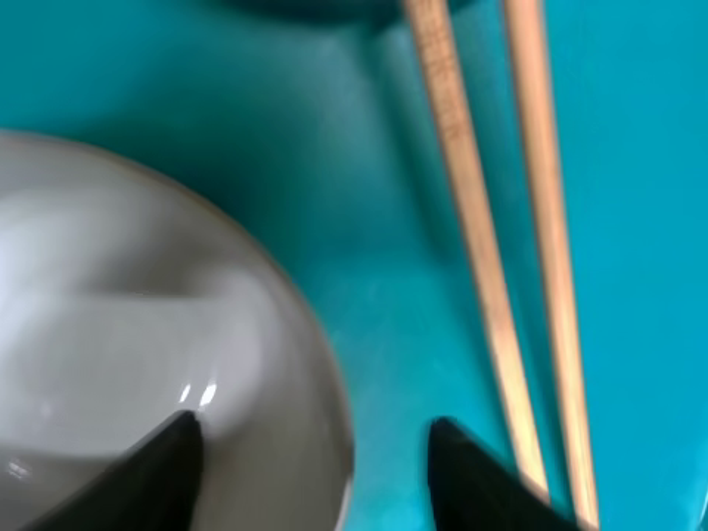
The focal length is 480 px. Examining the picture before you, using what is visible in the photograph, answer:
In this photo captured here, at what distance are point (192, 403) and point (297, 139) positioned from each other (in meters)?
0.079

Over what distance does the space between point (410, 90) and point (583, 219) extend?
0.061 metres

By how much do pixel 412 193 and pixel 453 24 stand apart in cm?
4.2

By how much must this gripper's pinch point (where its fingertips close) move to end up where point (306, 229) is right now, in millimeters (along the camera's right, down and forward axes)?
(-4, -44, 31)

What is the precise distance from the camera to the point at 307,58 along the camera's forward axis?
115 mm

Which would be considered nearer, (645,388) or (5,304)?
(5,304)

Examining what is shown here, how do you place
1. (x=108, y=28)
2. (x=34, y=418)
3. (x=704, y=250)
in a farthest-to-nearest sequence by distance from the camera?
(x=704, y=250)
(x=34, y=418)
(x=108, y=28)

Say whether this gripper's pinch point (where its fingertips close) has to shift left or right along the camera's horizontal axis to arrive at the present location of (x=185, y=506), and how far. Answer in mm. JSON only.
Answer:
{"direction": "left", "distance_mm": 22}

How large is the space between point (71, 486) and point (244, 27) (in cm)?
13.6

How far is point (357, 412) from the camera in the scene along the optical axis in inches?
5.64

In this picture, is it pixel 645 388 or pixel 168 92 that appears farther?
pixel 645 388

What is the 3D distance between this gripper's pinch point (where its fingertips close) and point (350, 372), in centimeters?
4.5

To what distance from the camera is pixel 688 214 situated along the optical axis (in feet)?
0.471

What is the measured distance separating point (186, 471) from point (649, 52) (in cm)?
14.7

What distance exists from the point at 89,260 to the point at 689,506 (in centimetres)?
21.1

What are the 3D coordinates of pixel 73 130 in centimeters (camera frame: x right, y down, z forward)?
(-6.8, -3.3, 11.1)

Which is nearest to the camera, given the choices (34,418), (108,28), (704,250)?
(108,28)

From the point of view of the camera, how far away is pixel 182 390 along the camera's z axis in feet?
0.433

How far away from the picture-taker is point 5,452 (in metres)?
0.127

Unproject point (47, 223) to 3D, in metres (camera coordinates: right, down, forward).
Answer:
(-0.076, -0.011, 0.113)

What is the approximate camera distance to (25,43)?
0.343 ft

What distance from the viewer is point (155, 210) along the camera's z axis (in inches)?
4.66

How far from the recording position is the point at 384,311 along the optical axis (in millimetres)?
136

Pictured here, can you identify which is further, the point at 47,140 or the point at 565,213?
the point at 565,213

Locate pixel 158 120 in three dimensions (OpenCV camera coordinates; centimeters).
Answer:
(-4.8, -3.6, 11.3)

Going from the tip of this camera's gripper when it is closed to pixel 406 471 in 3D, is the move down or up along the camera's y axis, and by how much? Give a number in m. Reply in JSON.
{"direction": "down", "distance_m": 0.030}

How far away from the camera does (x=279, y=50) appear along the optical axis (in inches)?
4.49
